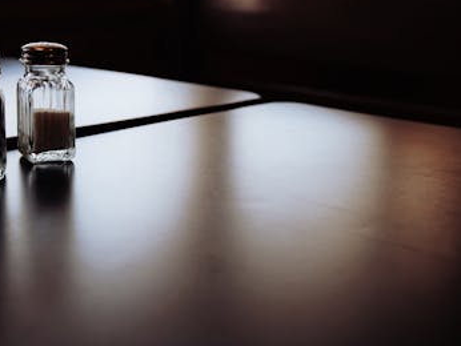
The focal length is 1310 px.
**Question:** Compute the depth of the perforated lid at (44, 53) in camera coordinates.
A) 1.027 m
B) 1.952 m
C) 0.541 m
**Answer:** A) 1.027 m

**Question:** The perforated lid at (44, 53): how long?
A) 0.021 m
B) 0.036 m
C) 0.012 m
**Answer:** B) 0.036 m

